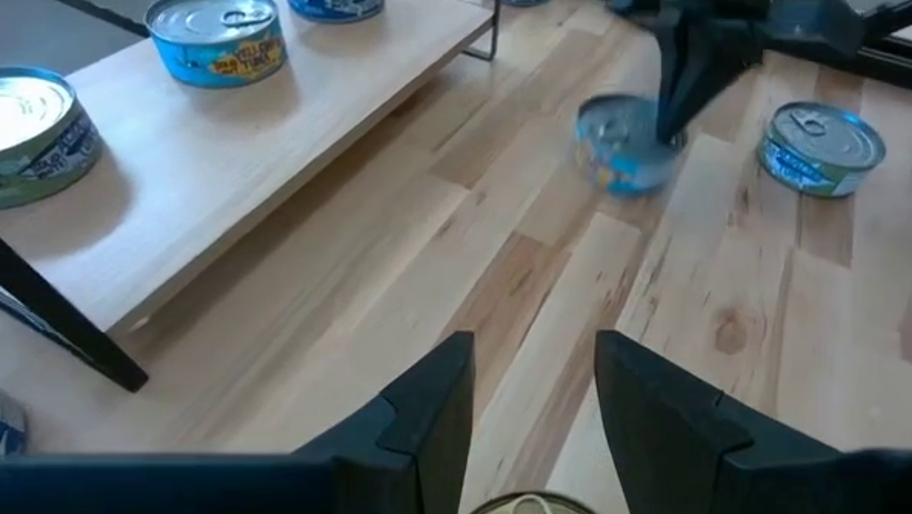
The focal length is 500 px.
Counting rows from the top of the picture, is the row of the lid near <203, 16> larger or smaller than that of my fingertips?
Smaller.
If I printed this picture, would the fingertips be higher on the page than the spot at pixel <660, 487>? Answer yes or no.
Yes.
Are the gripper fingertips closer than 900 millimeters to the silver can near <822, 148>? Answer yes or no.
Yes.
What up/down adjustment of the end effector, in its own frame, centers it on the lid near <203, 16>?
Up 104 millimeters.
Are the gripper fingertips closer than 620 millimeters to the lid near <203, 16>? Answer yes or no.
Yes.
